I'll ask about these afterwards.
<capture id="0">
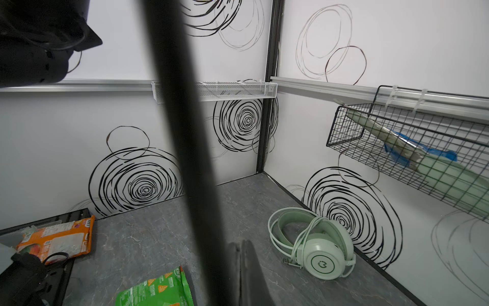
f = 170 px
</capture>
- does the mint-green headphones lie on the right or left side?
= right
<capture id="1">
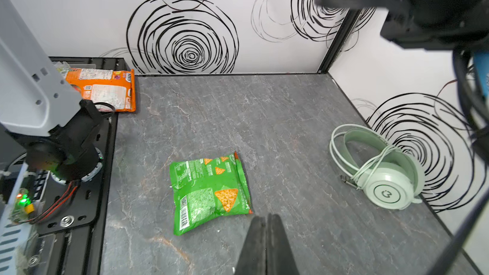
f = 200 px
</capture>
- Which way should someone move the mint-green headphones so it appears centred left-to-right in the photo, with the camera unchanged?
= left
